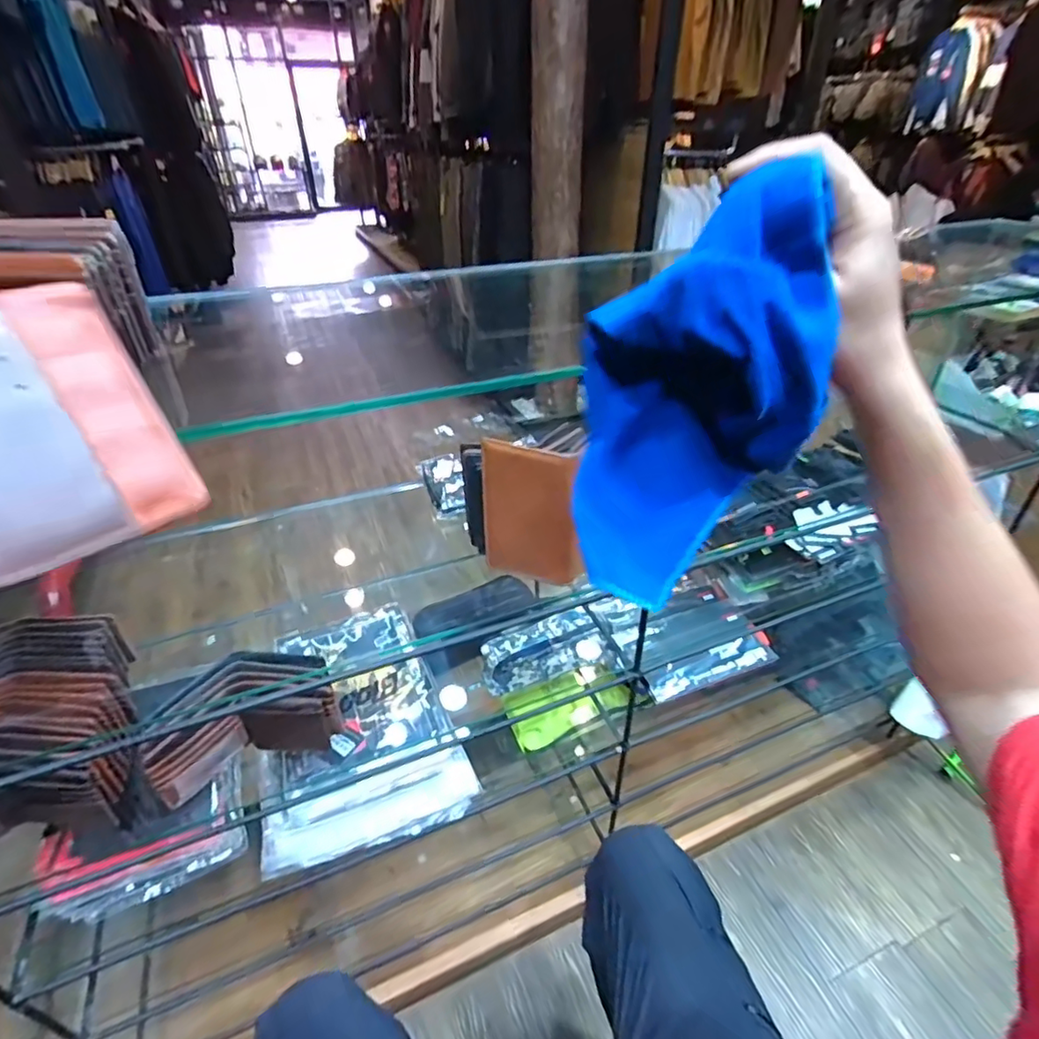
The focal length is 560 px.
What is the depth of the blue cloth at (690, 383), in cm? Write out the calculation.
Edges: (821, 156), (594, 586)
True size ≈ 28.7 cm
Size in pixels = √((821 − 594)² + (586 − 156)²) = 486 px
Depth = focal length × true size ÷ size in pixels = 560 × 28.7 ÷ 486 = 33.1 cm
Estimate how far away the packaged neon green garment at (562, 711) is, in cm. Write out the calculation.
Edges: (511, 730), (625, 687)
True size ≈ 23.7 cm
Size in pixels = √((625 − 511)² + (730 − 687)²) = 122 px
Depth = focal length × true size ÷ size in pixels = 560 × 23.7 ÷ 122 = 108.8 cm
